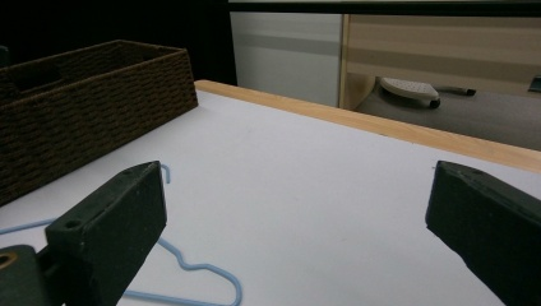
When you look at this photo, can you tell me which of the two, the surface at (x=96, y=156) or the surface at (x=373, y=171), is positioned farther away from the camera that took it?
=> The surface at (x=96, y=156)
Could you check which is nearer to the camera, the surface at (x=490, y=111) or the surface at (x=28, y=107)?
=> The surface at (x=28, y=107)
how far apart the surface at (x=416, y=97) and the surface at (x=490, y=111)
No need to be exact.
=> Approximately 39 cm
